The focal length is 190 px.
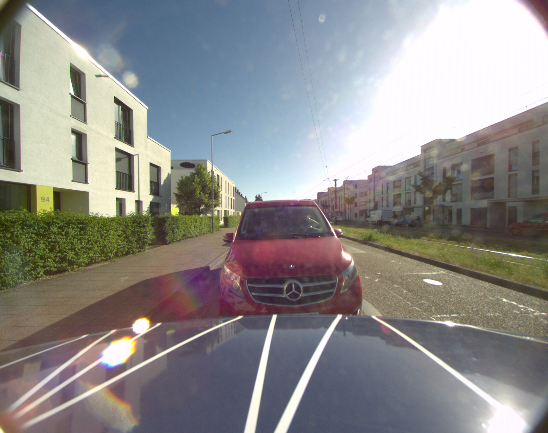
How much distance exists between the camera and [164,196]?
51.6ft

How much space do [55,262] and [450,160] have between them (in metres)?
39.0

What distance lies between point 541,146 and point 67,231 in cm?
3387

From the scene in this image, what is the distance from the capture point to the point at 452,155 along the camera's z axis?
26986 mm

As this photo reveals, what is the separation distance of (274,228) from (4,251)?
5.63m

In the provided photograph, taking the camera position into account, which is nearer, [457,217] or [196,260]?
[196,260]

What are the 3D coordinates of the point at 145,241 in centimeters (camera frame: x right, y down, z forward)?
(-511, 90, 762)

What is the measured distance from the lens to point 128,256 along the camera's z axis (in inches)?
273

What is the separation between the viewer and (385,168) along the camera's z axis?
148 ft

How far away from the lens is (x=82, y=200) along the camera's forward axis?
9.18 m

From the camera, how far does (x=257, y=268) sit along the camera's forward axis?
2362 millimetres

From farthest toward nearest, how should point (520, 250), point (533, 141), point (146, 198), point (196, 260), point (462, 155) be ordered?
point (462, 155), point (533, 141), point (146, 198), point (520, 250), point (196, 260)

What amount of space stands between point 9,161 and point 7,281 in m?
5.77

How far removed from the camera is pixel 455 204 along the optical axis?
26.7 m

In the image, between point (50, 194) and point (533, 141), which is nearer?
point (50, 194)

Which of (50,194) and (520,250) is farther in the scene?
(520,250)

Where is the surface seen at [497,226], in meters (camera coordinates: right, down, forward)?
(22.82, 0.84, 19.71)

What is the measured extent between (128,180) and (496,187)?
35.6 meters

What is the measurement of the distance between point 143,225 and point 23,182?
13.5 ft

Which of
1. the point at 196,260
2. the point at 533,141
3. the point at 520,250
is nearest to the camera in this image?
the point at 196,260

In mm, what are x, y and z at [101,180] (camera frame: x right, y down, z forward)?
(-8965, -1972, 9913)

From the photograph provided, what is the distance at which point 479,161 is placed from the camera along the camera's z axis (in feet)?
80.4

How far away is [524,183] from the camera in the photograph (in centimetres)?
1947
